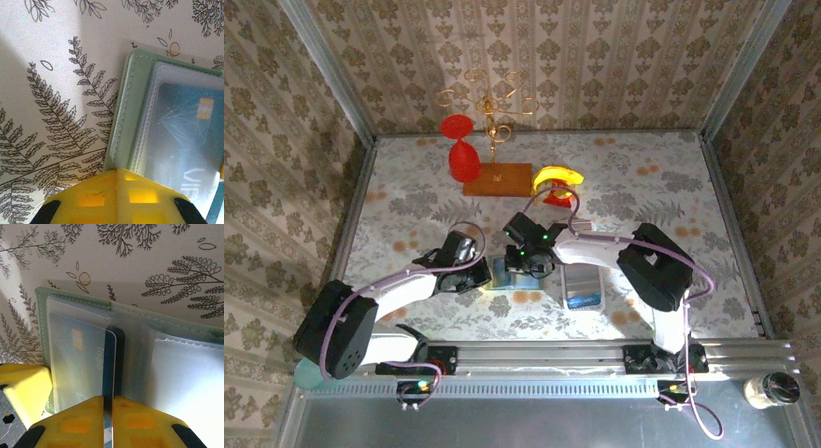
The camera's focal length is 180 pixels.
### Ranking the blue credit card at x=78, y=359 and the spot at pixel x=180, y=255 by distance from the camera, which comes out farther? Answer in a sentence.
From the camera's viewpoint, the farther of the blue credit card at x=78, y=359 and the spot at pixel x=180, y=255 is the blue credit card at x=78, y=359.

### Where along the depth axis is the spot at pixel x=127, y=401, counting from the camera? Answer in a sentence.
The spot at pixel x=127, y=401 lies at roughly 0.082 metres from the camera.

### The spot at pixel x=24, y=326 and the spot at pixel x=193, y=336: which one is nearer to the camera? Answer in a sentence.
Checking the spot at pixel x=24, y=326 against the spot at pixel x=193, y=336, the one with less depth is the spot at pixel x=193, y=336.

### How far is the spot at pixel x=32, y=373 from me, looking through this camera? Answer in a sentence.
Looking through the camera, the spot at pixel x=32, y=373 is about 0.119 metres away.

### Is the spot at pixel x=59, y=247 less than 0.06 metres out from the lens?
No.

